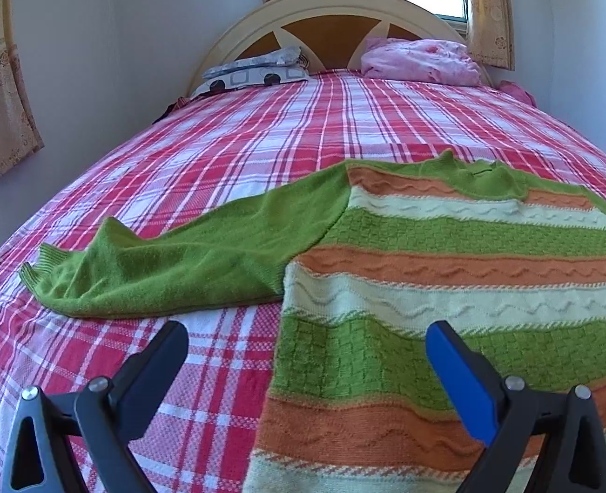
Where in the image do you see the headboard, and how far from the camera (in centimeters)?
(x=332, y=11), 116.4 cm
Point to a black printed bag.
Not visible.
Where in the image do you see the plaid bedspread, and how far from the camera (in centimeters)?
(x=230, y=146), 47.0 cm
